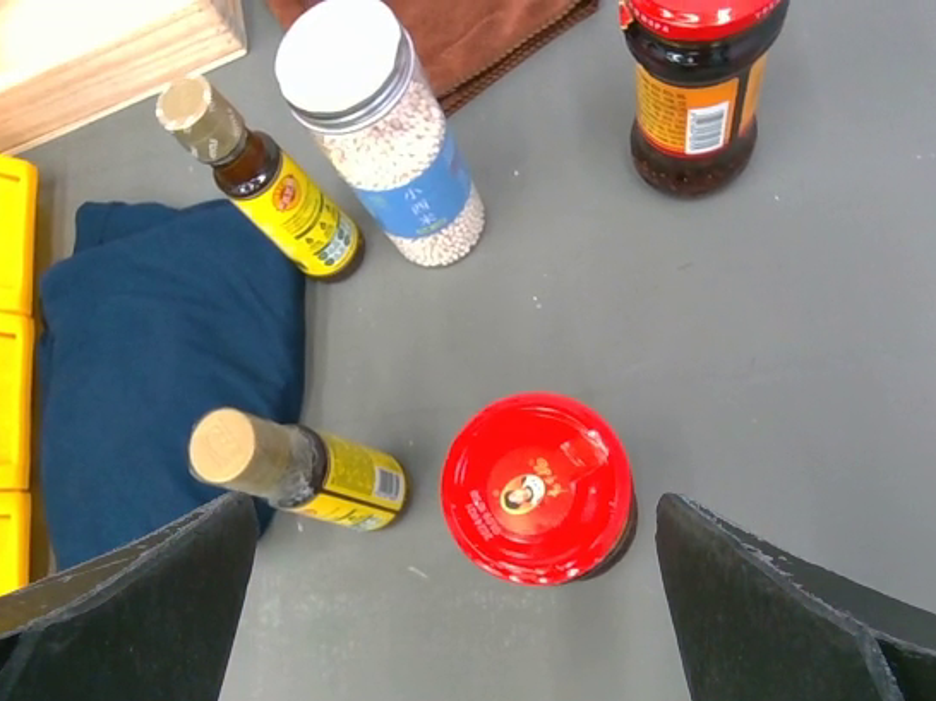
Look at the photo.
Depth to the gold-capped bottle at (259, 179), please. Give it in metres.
0.325 metres
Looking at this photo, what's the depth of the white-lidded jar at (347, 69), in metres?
0.272 metres
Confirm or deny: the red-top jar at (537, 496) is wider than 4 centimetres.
Yes
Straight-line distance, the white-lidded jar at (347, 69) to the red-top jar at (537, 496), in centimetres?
18.9 centimetres
